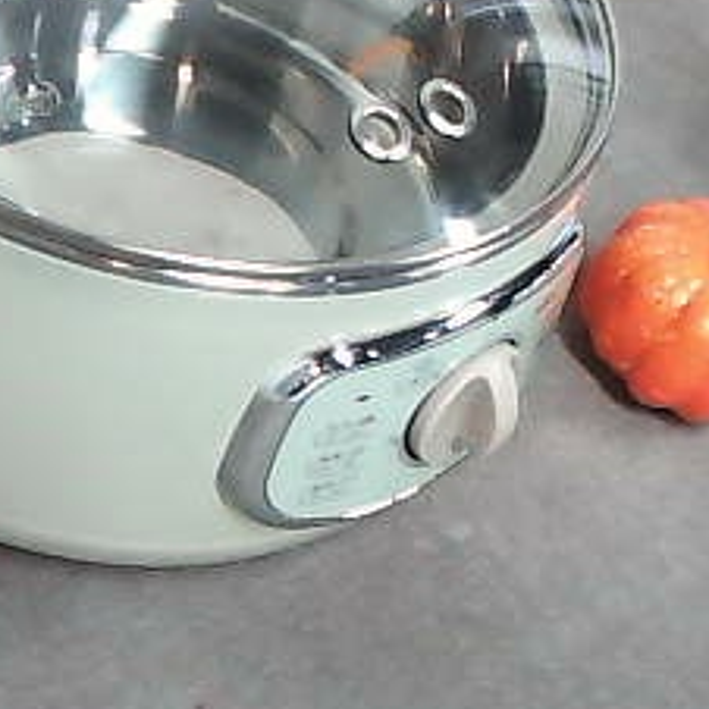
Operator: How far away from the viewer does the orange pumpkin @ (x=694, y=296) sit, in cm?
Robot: 48.1 centimetres
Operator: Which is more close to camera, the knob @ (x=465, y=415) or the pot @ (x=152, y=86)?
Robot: The knob
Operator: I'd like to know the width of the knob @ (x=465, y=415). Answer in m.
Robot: 0.035 metres
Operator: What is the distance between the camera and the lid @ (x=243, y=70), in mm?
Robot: 495 millimetres
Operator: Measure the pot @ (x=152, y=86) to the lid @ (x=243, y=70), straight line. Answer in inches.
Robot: 1.3 inches
